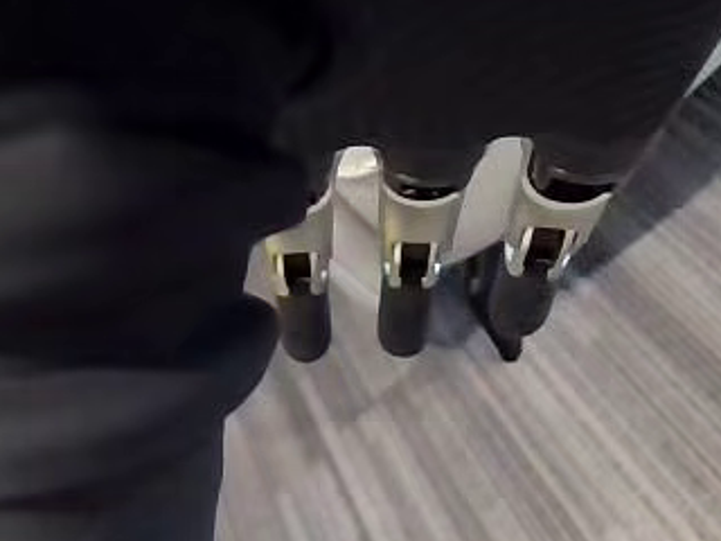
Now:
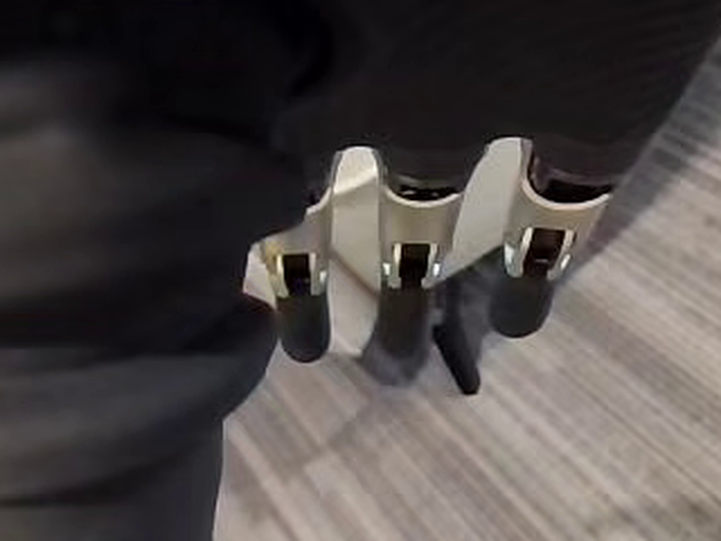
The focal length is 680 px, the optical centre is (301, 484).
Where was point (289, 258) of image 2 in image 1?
on the gripper
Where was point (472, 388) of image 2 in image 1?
[512, 355]
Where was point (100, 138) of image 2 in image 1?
on the gripper
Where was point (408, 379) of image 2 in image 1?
[457, 342]
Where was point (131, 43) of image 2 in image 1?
on the gripper
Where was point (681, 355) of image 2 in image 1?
[708, 333]
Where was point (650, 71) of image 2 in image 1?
on the gripper
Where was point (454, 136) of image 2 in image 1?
on the gripper
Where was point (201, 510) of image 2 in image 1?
on the gripper
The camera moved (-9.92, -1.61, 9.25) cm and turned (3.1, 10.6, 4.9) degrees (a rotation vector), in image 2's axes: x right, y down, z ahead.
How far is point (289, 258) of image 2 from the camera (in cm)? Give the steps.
In image 1: it moves with the camera, so can't triangulate
Depth by eye ≈ 14.3 cm
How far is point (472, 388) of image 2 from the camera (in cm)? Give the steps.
In image 1: (512, 355)
Lens distortion: small
With the camera's turn undone = (512, 355) rotated by (-3.1, -10.6, -4.9) degrees = (369, 385)
Parallax in x = 369 − 472 = -103 px
Pixels from centre = 369 − 301 = 68 px
Depth = (focal length × move right − pixels from centre × move ahead) ÷ parallax = (680 × (-9.92) − 68 × 9.25) ÷ (-103) = (-6745.6 − 629) ÷ (-103) = -7374.6 ÷ (-103) = 71.6 cm
